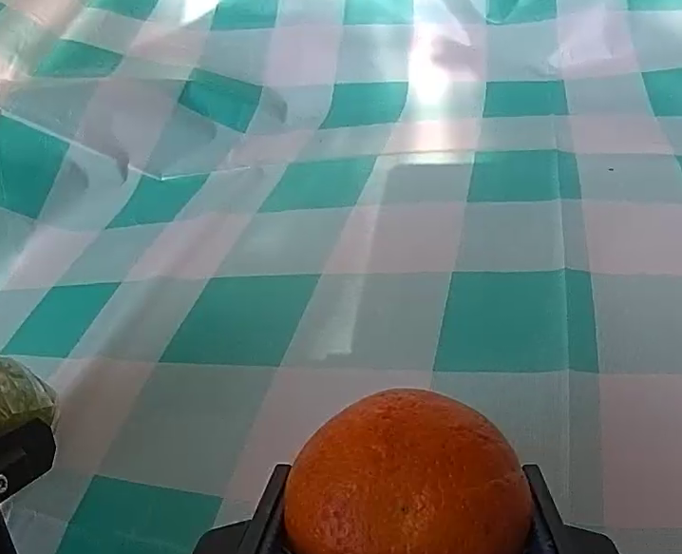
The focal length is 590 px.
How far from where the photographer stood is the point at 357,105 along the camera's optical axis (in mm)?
414

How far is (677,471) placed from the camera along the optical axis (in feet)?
0.457

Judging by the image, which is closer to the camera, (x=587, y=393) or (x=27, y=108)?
(x=587, y=393)

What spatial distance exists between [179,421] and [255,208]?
149mm

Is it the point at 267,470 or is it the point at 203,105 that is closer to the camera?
the point at 267,470

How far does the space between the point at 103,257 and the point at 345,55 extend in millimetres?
240

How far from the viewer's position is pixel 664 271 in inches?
8.21

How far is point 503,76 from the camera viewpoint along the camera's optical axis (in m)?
0.401

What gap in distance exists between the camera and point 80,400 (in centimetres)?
22.5

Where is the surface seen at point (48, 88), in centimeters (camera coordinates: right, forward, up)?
(-19.9, 34.8, 13.0)

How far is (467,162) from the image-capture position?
316mm

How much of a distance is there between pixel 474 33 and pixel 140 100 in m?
0.250

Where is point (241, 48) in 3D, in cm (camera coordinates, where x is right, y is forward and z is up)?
(-8.4, 45.2, 18.7)

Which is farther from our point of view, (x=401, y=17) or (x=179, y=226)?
(x=401, y=17)

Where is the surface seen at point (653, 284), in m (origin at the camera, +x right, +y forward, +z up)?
(0.120, 0.204, -0.001)

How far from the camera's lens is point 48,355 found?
257mm

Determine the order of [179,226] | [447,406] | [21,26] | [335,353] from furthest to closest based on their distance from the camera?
[21,26]
[179,226]
[335,353]
[447,406]

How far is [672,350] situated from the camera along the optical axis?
176 millimetres

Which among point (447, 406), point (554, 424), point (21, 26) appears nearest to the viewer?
point (447, 406)

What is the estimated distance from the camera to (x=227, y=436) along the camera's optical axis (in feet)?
0.629

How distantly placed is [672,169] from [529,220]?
0.096 metres

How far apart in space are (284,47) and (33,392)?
1.152 feet

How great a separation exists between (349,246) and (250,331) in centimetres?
6.4
